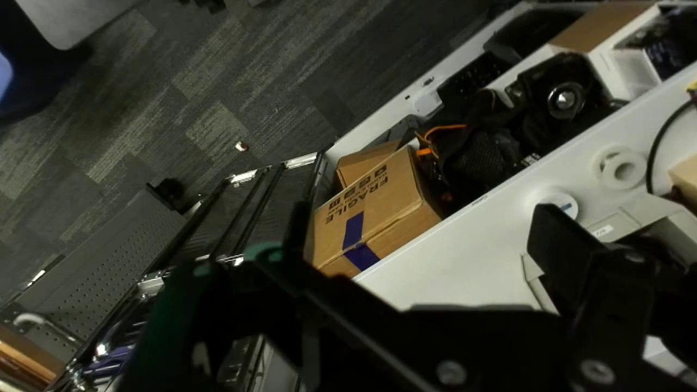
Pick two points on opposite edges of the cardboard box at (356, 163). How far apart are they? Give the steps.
Actual span ≈ 18.5 cm
Opposite edges: (338, 176), (388, 142)
Span in the image = √((388 − 338)² + (176 − 142)²) = 60 px
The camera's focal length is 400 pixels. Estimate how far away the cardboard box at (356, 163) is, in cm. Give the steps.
Depth = focal length × actual span ÷ span in the image = 400 × 18.5 ÷ 60 = 123.3 cm
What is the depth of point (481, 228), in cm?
62.0
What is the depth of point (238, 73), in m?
1.630
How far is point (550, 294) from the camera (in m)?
0.524
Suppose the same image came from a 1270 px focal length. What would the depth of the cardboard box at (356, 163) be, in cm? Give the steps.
Depth = focal length × actual span ÷ span in the image = 1270 × 18.5 ÷ 60 = 391.6 cm
